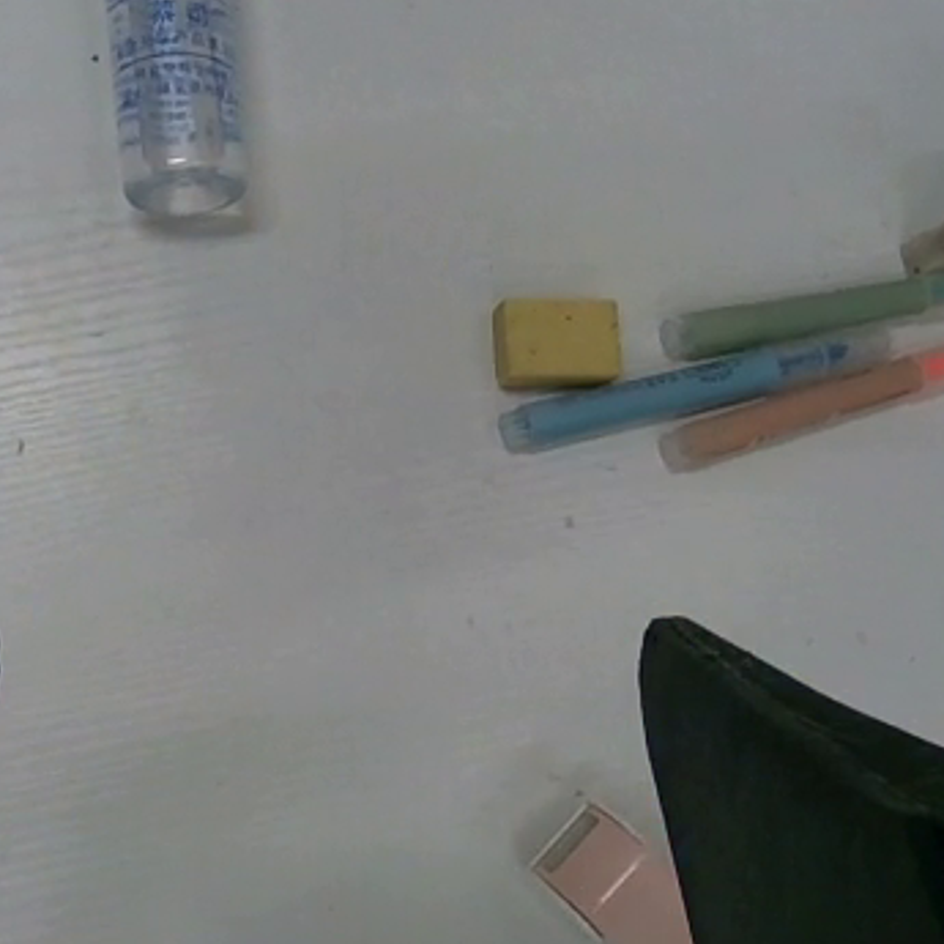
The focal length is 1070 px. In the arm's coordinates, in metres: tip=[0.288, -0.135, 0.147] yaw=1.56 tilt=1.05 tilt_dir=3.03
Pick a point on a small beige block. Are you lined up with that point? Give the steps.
Small beige block: pixel (554, 343)
Spot straight below the gripper: (239, 655)
Offset right in the picture ≈ 0.081 m
Offset up in the picture ≈ 0.084 m
Picture right, in the arm's axes = (cos(yaw), sin(yaw)) = (cos(1.56), sin(1.56)) = (0.011, 1.000)
Picture up, in the arm's axes = (-sin(yaw), cos(yaw)) = (-1.000, 0.011)
Move = offset right · picture right + offset up · picture up = 0.081 · (0.011, 1.000) + 0.084 · (-1.000, 0.011) = (-0.083, 0.082) m
Goal = tip + move = (0.288, -0.135) + (-0.083, 0.082) = (0.205, -0.053) m
Distance to move = √((-0.083)² + 0.082²) = 0.117 m
Lined up (within 0.02 m)? 0.117 ≥ 0.02, so no
